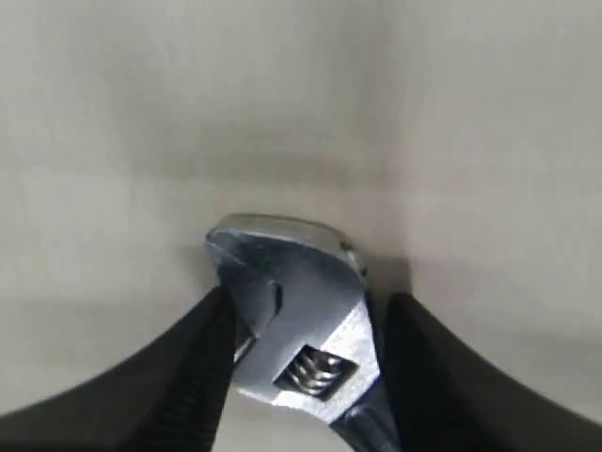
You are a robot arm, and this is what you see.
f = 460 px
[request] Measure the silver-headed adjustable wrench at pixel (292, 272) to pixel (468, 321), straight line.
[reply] 1.8 inches.
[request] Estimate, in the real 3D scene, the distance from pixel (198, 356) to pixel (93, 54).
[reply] 2.4 inches.
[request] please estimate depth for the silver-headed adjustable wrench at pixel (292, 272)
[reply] 4.2 inches.
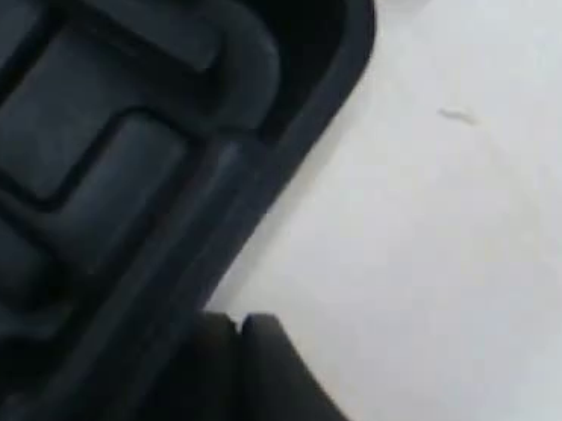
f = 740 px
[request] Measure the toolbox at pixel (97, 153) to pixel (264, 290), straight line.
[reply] 1.6 inches.
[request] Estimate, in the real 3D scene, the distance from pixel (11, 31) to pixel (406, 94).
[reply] 2.7 inches.
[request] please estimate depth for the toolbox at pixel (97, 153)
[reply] 3.9 inches.
